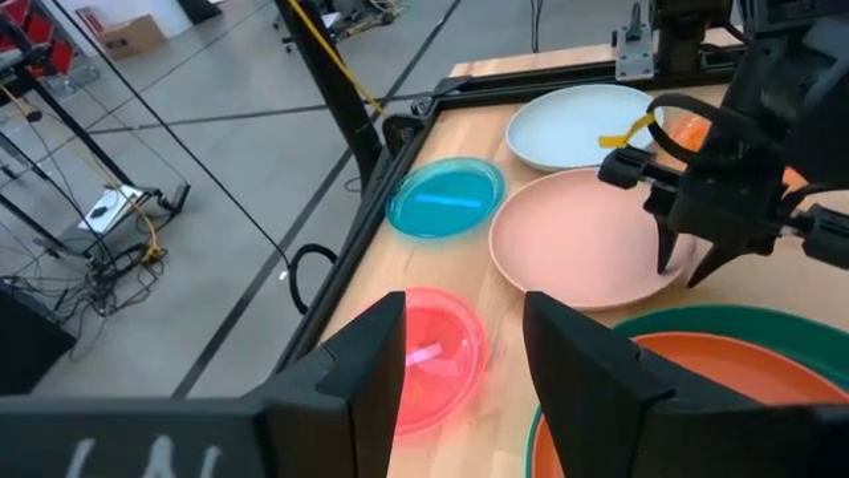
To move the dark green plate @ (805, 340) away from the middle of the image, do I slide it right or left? right
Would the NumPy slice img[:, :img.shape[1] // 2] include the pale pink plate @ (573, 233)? no
